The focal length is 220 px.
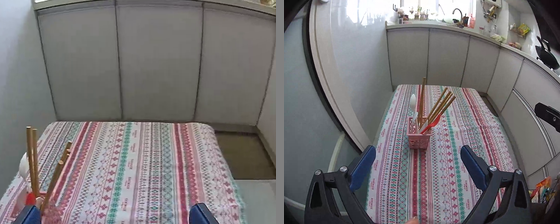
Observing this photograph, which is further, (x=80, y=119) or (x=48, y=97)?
(x=80, y=119)

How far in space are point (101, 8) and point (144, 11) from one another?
195mm

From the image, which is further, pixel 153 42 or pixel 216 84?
pixel 216 84

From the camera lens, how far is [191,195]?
0.496m

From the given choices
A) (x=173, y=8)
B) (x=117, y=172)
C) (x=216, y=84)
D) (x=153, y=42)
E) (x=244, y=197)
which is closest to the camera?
(x=117, y=172)

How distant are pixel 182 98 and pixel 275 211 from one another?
2.414 feet

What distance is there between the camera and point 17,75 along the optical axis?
2.763ft

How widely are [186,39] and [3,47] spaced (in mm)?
803

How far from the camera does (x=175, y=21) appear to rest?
972 mm

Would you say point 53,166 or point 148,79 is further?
point 148,79

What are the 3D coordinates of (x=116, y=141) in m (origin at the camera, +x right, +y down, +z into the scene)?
(-0.067, 0.091, 0.686)

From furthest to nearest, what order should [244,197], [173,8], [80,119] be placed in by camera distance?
[80,119] → [173,8] → [244,197]

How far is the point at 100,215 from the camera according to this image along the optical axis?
44.0cm

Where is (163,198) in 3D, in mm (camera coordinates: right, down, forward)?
(62, 203, 492)

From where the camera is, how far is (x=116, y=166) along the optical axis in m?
0.591

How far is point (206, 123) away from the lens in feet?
4.035

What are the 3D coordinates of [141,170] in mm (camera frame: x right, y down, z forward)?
(11, 157, 573)

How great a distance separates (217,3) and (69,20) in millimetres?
710

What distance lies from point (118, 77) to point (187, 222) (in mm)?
840

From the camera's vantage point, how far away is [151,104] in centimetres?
119.2

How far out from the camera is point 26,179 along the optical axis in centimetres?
53.0

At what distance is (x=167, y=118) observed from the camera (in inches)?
48.41

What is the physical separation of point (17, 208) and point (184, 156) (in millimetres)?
461
